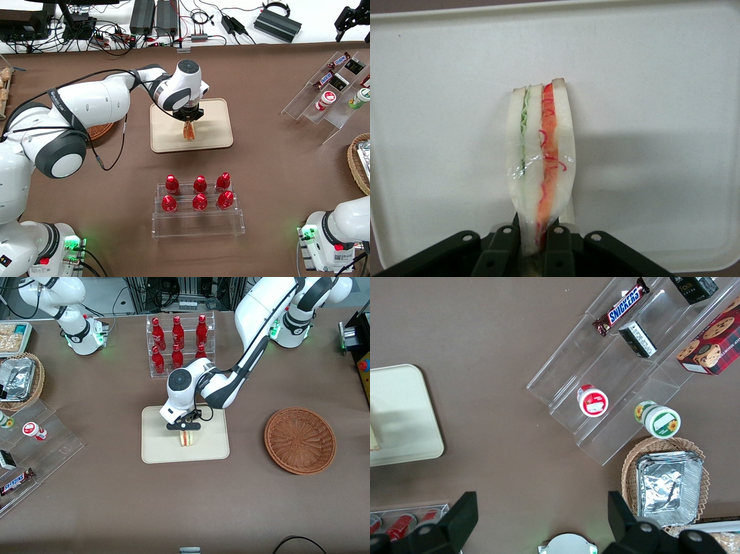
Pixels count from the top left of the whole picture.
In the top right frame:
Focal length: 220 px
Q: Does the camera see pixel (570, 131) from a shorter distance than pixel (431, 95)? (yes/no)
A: Yes.
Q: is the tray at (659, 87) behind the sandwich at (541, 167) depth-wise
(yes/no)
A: Yes.
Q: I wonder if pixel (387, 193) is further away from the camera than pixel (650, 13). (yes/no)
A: Yes.
